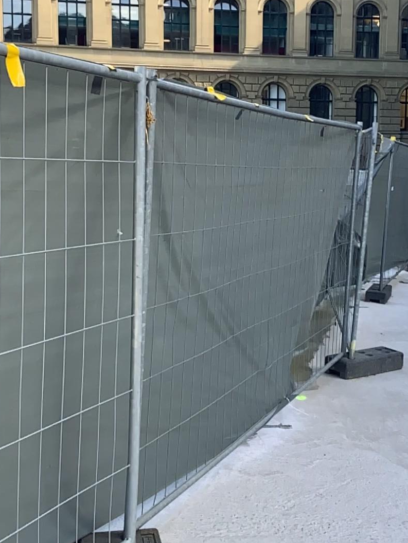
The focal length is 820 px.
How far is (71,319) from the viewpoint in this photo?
3218mm

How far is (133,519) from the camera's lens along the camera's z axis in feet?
11.6

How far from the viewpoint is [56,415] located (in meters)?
3.35

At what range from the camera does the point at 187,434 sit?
426cm

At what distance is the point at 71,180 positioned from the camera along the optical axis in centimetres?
297

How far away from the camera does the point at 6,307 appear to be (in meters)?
2.74

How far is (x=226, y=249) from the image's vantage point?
182 inches

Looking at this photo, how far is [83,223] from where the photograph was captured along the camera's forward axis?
309 centimetres
